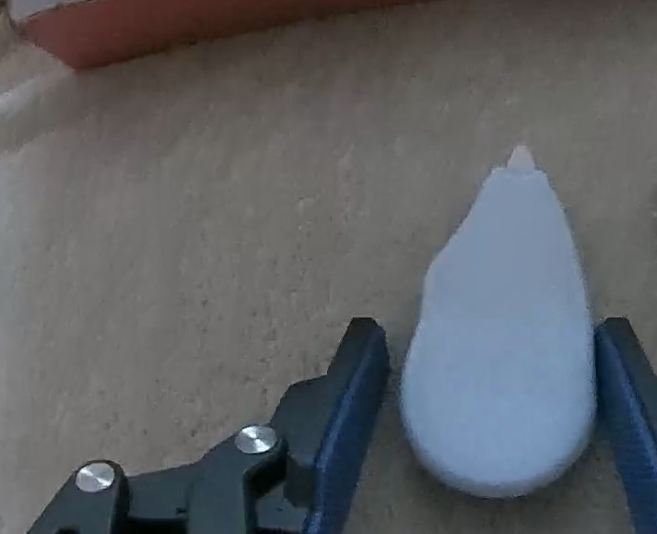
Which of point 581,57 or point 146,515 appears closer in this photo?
point 146,515

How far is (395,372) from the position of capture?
0.129m

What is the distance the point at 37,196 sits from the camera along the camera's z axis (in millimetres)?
178

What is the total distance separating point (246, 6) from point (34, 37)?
0.258 ft

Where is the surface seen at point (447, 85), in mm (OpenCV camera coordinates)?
(35, -56, 164)

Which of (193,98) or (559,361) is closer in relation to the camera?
(559,361)

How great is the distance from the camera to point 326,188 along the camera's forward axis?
0.156 metres

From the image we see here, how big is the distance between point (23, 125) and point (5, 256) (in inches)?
2.24

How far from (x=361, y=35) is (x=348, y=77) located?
21 mm

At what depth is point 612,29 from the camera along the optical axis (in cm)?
16.4

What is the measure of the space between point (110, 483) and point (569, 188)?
12.9 centimetres

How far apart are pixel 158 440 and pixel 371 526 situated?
0.055 meters

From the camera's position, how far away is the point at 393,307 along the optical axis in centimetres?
13.6

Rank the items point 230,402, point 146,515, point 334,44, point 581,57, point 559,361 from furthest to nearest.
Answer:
point 334,44
point 581,57
point 230,402
point 559,361
point 146,515

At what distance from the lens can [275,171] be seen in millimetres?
162

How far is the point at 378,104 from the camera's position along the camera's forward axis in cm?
16.6

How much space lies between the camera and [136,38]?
18.4 cm

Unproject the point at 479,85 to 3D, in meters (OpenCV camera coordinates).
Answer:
(0.045, -0.056, 0.162)

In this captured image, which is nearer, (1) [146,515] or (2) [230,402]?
(1) [146,515]

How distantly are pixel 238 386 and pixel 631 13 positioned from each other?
0.179 metres

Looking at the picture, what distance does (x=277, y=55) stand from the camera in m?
0.184

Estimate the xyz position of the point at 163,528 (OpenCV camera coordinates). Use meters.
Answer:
(-0.028, 0.040, 0.079)

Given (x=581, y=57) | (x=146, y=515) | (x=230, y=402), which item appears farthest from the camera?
(x=581, y=57)
